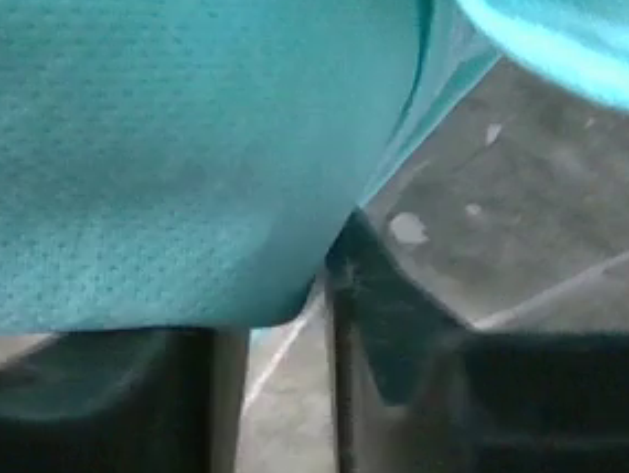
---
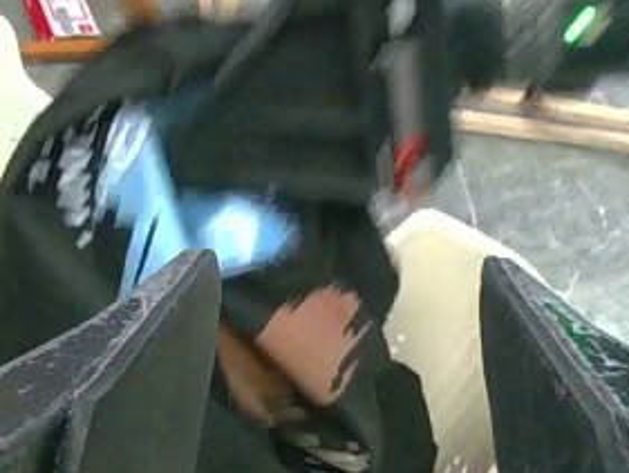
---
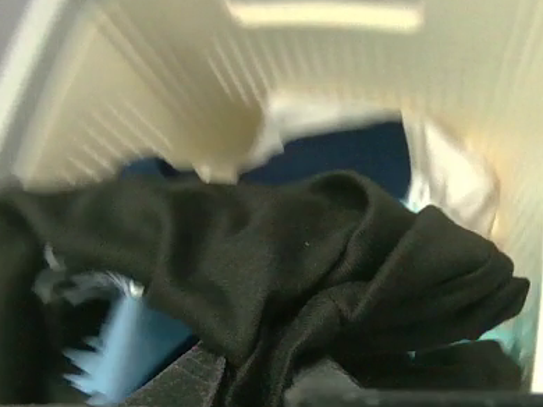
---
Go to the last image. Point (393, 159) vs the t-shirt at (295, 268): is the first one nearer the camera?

No.

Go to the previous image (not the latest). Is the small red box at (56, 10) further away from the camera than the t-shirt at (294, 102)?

Yes.

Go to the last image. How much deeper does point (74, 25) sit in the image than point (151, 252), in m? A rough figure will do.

0.17

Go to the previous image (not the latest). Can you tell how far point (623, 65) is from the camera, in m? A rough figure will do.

0.25

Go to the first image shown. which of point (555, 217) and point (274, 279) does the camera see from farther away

point (555, 217)

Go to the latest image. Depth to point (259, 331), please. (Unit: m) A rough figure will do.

0.11

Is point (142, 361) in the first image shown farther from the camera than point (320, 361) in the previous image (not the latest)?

No.

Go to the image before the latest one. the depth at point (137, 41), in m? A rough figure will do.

0.28

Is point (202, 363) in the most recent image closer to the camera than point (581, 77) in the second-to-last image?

Yes.

